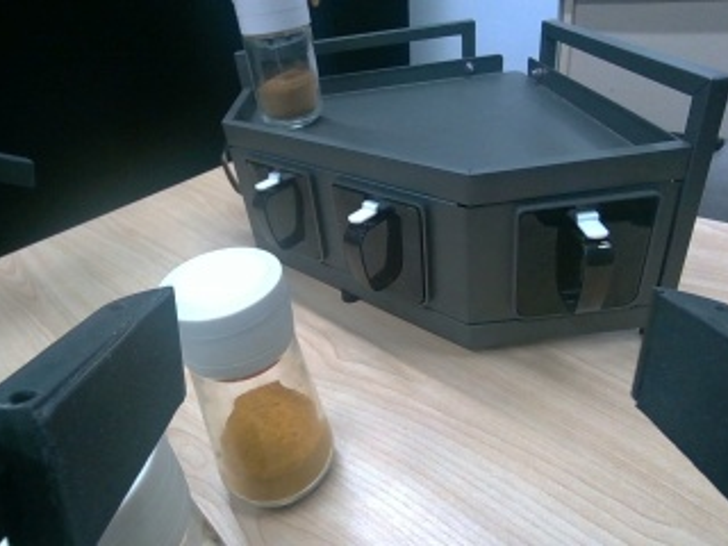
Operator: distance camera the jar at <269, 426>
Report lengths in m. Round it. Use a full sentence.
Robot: Measured from the camera, the jar at <269, 426> is 0.23 metres away.
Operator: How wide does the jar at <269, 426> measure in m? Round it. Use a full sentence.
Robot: The jar at <269, 426> has a width of 0.05 metres.
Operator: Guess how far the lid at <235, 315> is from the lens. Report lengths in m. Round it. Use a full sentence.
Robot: The camera is separated from the lid at <235, 315> by 0.19 metres.
